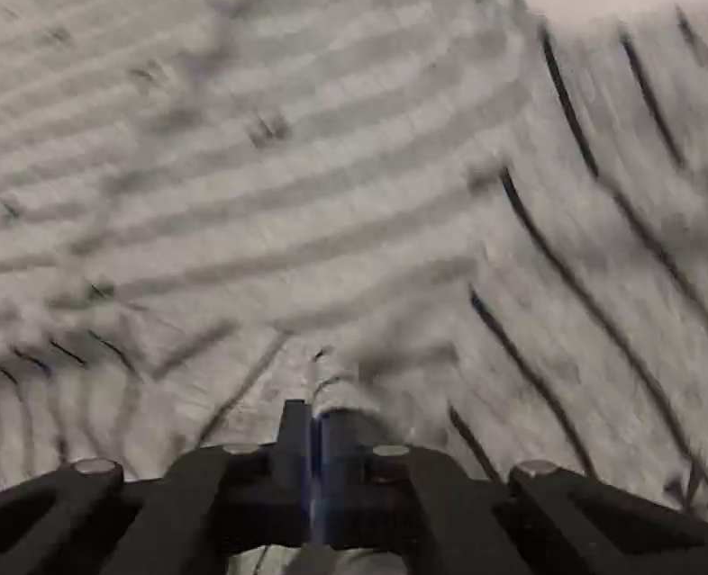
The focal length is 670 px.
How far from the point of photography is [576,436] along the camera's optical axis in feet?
0.587

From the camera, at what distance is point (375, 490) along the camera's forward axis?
0.098 m

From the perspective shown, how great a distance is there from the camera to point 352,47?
266 millimetres

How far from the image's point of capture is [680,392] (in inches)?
6.69

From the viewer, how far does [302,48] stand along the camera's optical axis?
0.279 m

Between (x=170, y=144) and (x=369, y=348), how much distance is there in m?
0.146

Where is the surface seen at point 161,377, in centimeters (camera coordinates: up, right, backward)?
(-3.5, -7.3, -25.0)

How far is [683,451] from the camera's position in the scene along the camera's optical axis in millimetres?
164

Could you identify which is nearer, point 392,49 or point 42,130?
point 392,49

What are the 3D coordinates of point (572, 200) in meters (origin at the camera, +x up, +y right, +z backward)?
(0.026, 0.066, -0.195)

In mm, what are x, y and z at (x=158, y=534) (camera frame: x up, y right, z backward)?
(-29, -22, -72)

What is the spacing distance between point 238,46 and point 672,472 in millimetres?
253

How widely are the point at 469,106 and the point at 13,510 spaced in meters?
0.192

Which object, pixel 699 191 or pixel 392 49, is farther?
pixel 392 49

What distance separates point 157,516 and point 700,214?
0.542ft

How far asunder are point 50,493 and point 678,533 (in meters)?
0.080

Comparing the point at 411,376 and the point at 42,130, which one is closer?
the point at 411,376

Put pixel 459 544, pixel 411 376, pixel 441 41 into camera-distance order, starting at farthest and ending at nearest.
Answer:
pixel 441 41 > pixel 411 376 > pixel 459 544

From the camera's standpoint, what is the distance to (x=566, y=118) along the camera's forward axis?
0.204 m

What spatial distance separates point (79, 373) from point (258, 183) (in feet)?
0.368

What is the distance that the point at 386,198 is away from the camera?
9.13 inches

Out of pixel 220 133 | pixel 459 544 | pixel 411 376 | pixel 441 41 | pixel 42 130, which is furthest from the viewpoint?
pixel 42 130

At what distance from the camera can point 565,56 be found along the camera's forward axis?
207 millimetres
